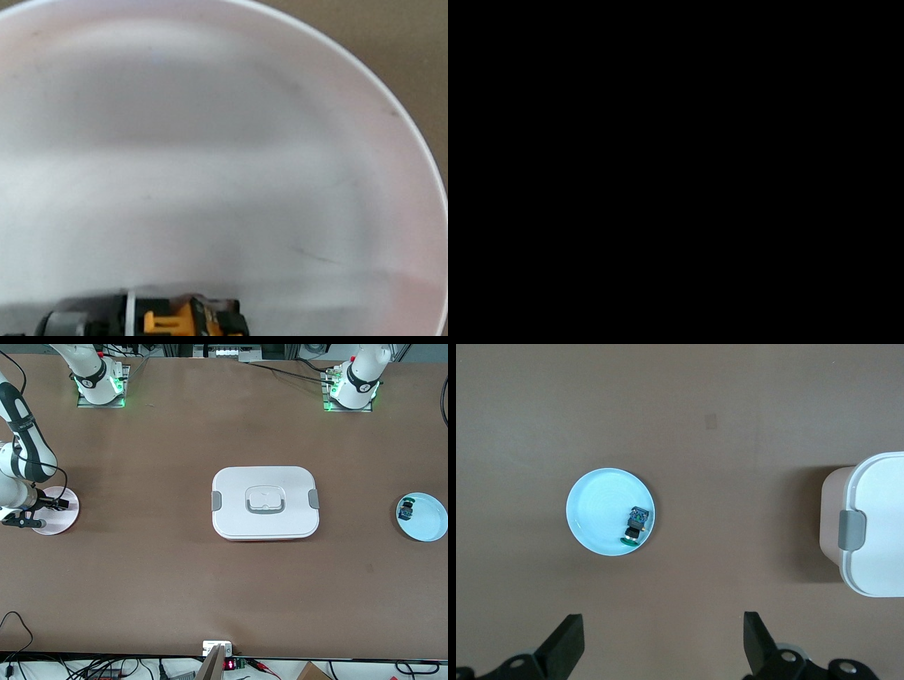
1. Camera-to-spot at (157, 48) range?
The z-distance from the camera to the spot at (157, 48) is 125 mm.
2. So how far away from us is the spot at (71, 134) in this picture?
The camera is separated from the spot at (71, 134) by 131 mm.
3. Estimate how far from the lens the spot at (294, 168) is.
From the viewpoint of this photo, the spot at (294, 168) is 143 mm away.
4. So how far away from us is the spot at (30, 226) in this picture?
The spot at (30, 226) sits 138 mm from the camera.
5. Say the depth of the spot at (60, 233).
Seen from the camera, the spot at (60, 233) lies at a depth of 140 mm.
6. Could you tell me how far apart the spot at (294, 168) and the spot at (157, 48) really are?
A straight line from the spot at (294, 168) to the spot at (157, 48) would be 56 mm long.
